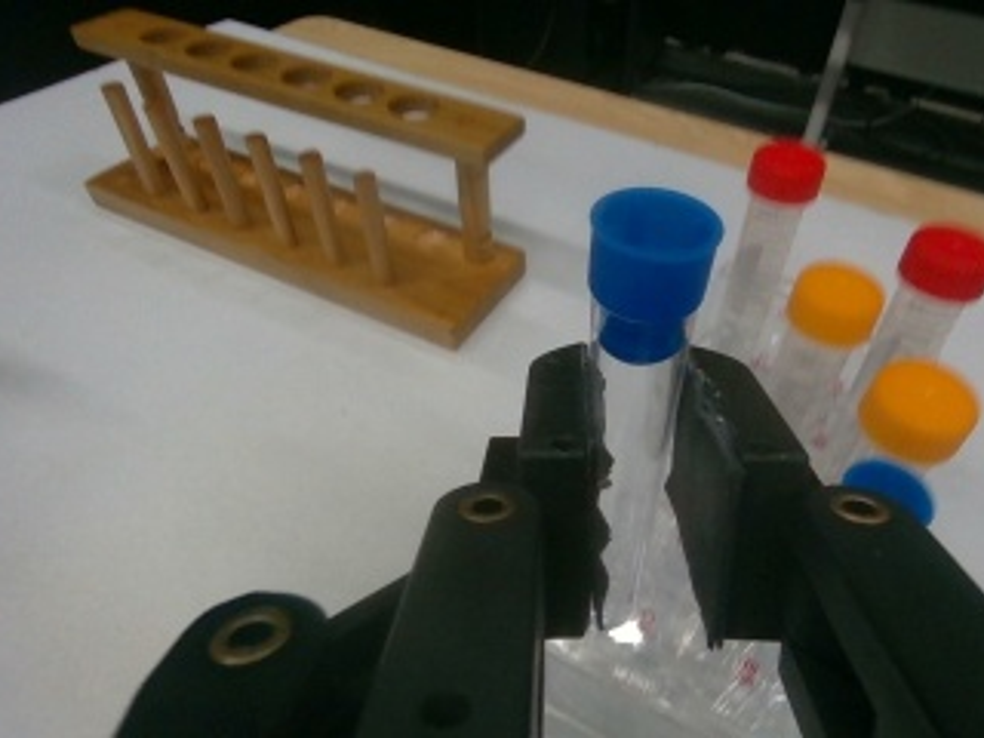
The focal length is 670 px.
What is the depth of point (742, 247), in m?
0.212
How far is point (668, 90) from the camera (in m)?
1.896
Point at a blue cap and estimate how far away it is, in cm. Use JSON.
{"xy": [656, 229], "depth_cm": 6.9}
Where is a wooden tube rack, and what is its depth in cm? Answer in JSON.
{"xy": [422, 272], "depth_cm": 32.1}
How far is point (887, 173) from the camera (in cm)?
48.0
